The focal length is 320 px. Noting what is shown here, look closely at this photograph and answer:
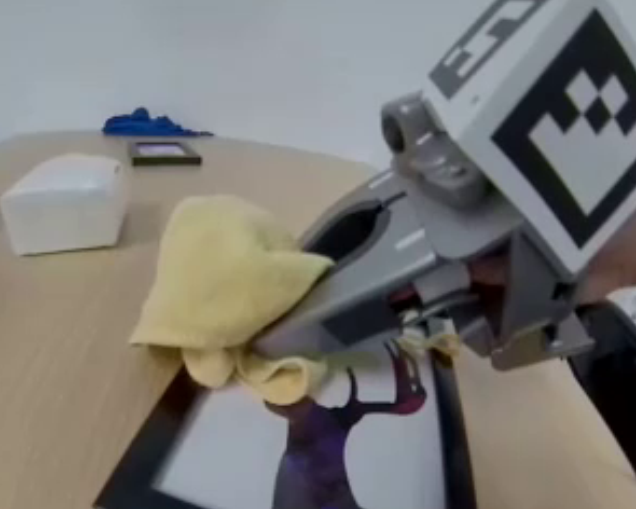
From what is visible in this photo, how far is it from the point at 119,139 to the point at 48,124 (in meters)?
0.321

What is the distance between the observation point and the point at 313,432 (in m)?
0.132

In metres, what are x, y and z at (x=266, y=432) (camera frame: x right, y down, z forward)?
(-0.023, 0.077, 0.126)

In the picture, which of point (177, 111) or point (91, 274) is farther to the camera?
point (177, 111)

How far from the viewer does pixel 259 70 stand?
0.804 metres

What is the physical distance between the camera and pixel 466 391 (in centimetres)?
19.6

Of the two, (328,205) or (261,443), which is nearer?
(261,443)

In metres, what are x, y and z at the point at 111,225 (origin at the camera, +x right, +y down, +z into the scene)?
(-0.166, -0.033, 0.245)

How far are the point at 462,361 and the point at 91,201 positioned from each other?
0.308 meters

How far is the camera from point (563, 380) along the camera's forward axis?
241 millimetres

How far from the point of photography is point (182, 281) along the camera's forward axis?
0.143m

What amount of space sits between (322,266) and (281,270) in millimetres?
19

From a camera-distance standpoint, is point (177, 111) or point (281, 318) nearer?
point (281, 318)

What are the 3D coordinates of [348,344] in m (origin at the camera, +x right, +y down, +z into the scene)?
(0.014, 0.038, 0.139)

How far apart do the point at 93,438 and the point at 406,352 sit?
0.185 meters

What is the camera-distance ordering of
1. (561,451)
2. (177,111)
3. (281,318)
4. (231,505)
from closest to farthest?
(231,505)
(281,318)
(561,451)
(177,111)

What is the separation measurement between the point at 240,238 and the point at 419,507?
143 millimetres

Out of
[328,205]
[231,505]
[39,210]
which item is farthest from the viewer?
[328,205]

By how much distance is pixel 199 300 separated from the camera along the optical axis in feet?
0.451

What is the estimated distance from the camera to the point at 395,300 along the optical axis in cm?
13.0

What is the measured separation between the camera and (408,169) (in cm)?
14.7

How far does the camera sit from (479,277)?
123 millimetres

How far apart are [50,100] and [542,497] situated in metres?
1.181
